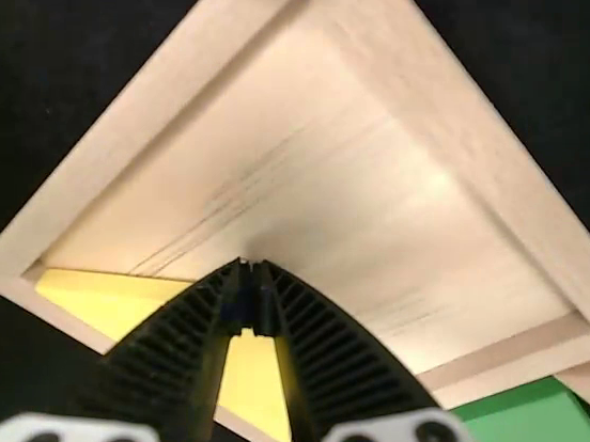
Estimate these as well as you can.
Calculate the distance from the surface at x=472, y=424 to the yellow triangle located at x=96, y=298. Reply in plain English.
About 0.115 m, straight-line.
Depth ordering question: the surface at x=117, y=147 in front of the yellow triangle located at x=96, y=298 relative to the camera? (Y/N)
Y.
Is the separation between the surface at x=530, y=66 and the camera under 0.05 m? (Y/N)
N.
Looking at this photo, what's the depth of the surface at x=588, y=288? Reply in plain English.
Around 0.119 m.
